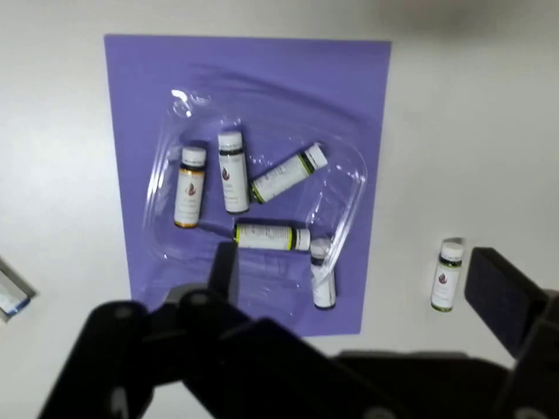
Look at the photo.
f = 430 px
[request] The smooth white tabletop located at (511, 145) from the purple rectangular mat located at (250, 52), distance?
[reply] About 0.285 m.
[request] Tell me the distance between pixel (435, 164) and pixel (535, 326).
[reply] About 0.370 m.
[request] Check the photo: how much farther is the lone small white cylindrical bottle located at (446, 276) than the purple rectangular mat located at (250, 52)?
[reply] About 0.076 m.
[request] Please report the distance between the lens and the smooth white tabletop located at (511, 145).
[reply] About 0.448 m.
